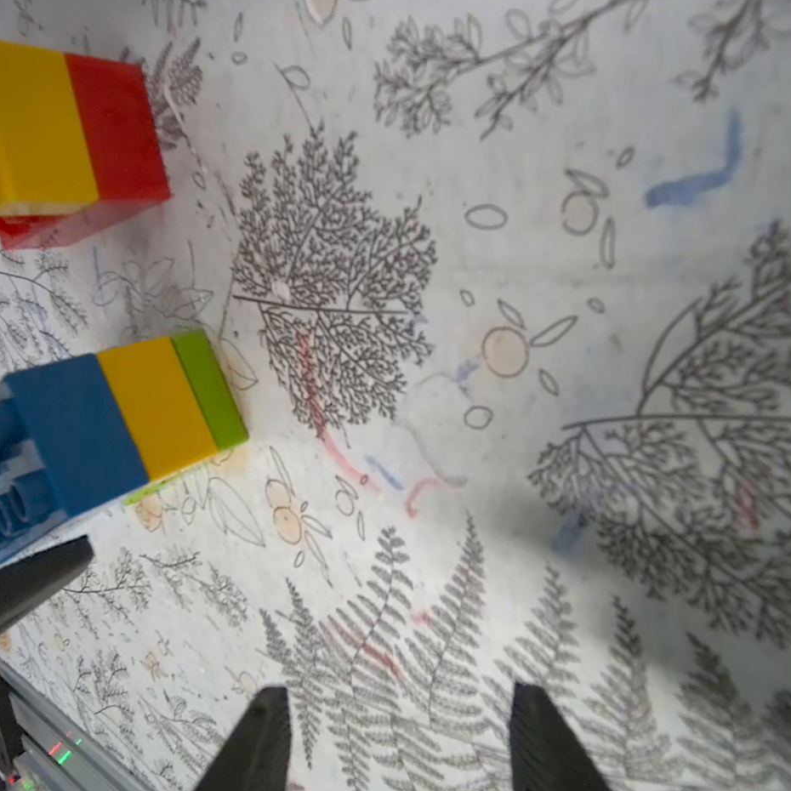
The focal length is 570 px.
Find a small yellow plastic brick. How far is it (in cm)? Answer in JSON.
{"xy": [24, 166], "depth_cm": 12.4}
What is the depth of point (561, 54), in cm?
8.7
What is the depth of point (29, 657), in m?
0.324
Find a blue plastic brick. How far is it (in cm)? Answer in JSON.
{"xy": [46, 457], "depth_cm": 12.1}
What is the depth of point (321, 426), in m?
0.138
